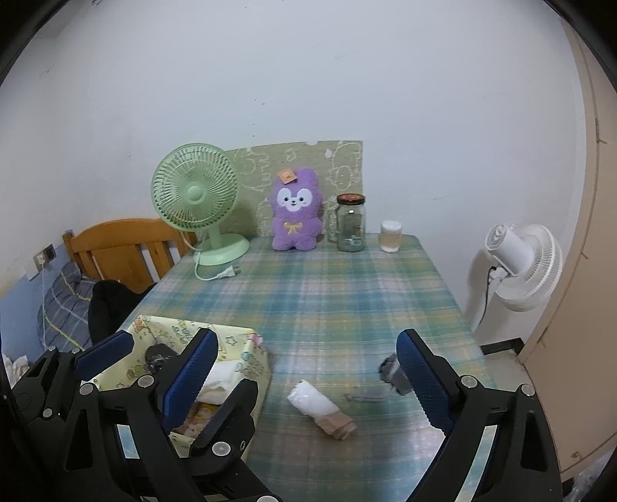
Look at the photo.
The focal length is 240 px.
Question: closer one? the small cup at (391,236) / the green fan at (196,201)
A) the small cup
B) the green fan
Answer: B

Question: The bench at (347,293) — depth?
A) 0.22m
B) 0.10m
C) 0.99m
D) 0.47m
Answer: D

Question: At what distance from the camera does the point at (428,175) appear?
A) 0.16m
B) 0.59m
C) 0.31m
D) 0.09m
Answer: B

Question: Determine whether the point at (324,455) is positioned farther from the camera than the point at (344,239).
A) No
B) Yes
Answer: A

